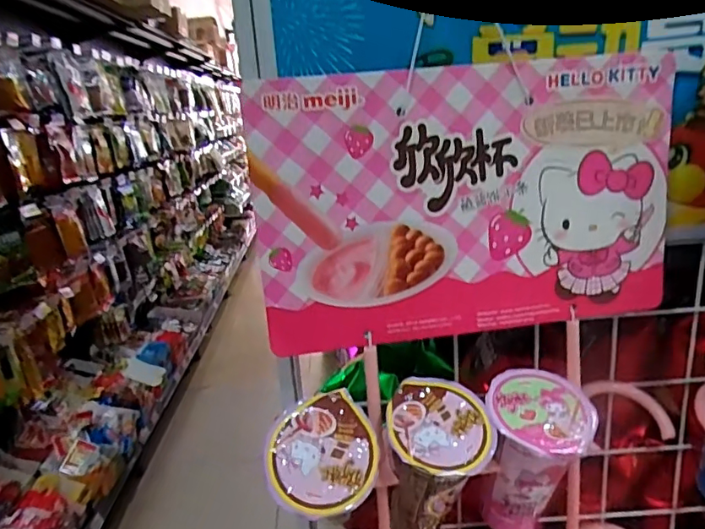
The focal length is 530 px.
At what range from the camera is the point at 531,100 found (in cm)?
30.5

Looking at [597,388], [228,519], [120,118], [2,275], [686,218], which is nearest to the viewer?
[686,218]

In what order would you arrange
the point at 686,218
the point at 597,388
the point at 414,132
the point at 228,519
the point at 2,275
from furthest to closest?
the point at 228,519 > the point at 2,275 > the point at 597,388 > the point at 686,218 > the point at 414,132

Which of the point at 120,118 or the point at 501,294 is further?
the point at 120,118

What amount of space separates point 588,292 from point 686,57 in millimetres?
149

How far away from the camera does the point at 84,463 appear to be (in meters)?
1.926

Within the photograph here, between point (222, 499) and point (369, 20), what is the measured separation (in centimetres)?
220.1

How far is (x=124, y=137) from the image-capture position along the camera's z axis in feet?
8.583

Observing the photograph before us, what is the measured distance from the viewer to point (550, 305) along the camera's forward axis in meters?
0.333

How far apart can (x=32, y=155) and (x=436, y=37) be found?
1.970m

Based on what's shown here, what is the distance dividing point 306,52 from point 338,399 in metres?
0.203

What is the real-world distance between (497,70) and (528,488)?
0.837 feet

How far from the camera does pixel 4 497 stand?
1731 mm

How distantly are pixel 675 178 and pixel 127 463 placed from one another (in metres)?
2.212

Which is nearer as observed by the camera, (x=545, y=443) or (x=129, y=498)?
(x=545, y=443)

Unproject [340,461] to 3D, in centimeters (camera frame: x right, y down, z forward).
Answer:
(-0.6, 10.9, 29.6)

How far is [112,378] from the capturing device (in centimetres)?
239.5

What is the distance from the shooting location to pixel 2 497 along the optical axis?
1.729 metres

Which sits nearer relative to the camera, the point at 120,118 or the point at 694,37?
the point at 694,37

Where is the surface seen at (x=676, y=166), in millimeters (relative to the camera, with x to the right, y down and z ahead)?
(205, -62, 337)

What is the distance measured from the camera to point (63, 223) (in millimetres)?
1980

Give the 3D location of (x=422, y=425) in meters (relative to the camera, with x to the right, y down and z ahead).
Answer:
(0.042, 0.095, 0.316)

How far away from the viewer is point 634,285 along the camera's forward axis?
13.30 inches
